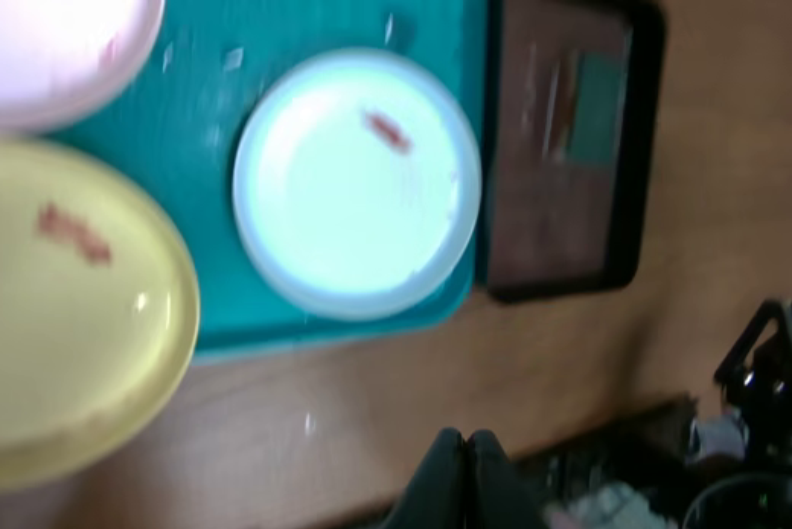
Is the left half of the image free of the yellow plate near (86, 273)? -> no
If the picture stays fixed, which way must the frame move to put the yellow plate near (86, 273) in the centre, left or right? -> left
